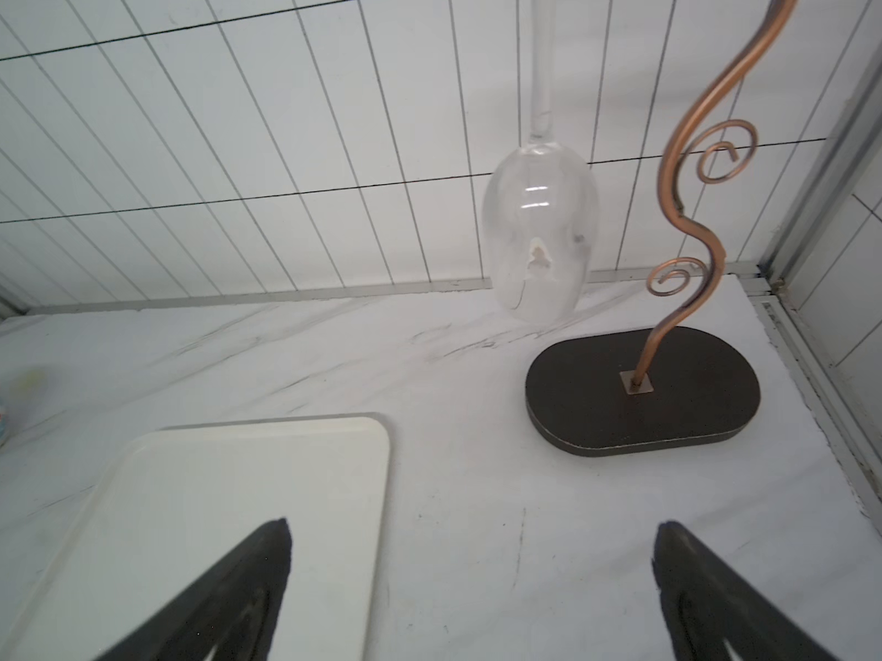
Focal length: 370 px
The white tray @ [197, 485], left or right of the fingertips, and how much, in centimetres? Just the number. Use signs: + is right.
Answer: -27.5
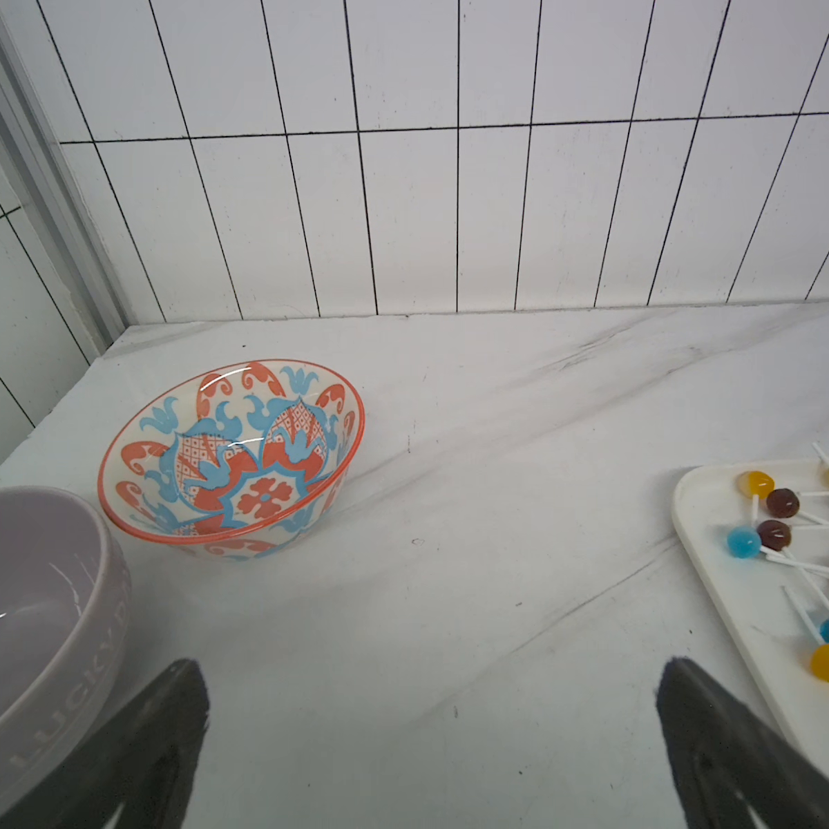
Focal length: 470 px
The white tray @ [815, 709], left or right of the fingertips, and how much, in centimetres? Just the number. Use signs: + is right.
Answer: 14.5
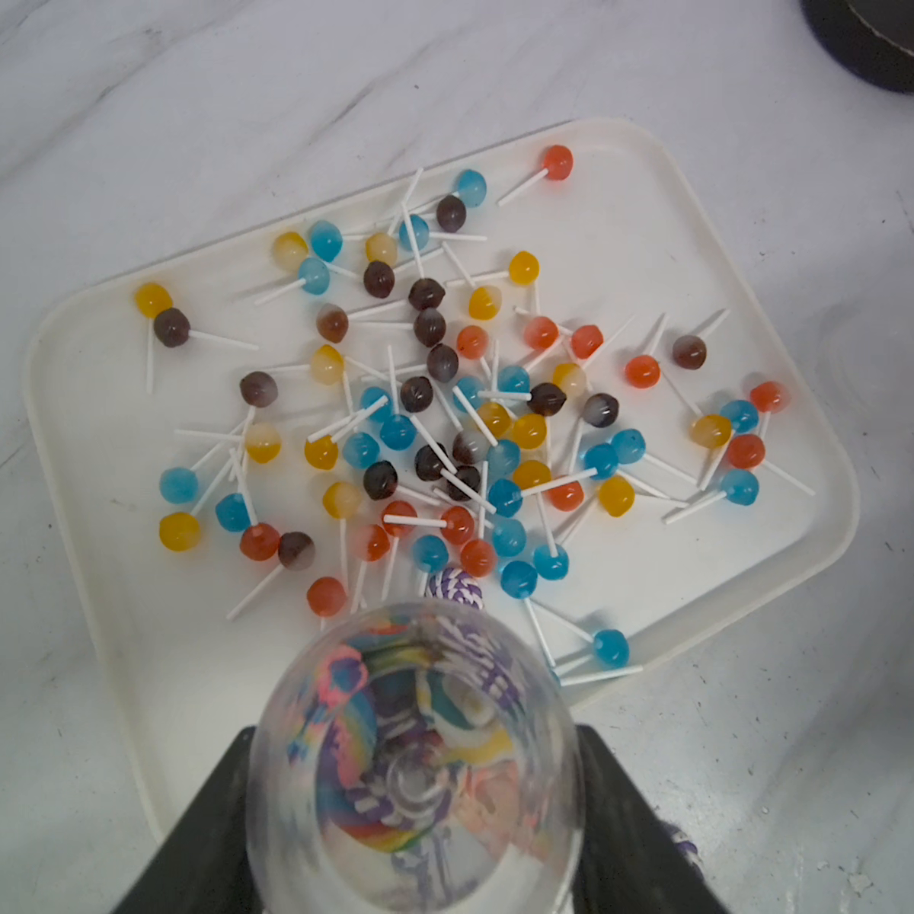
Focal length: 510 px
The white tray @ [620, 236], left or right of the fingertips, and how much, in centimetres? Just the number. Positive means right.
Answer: 10.1
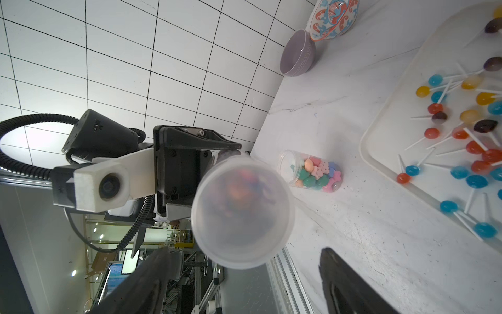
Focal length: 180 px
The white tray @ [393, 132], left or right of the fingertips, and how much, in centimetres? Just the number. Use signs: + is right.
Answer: 23.7
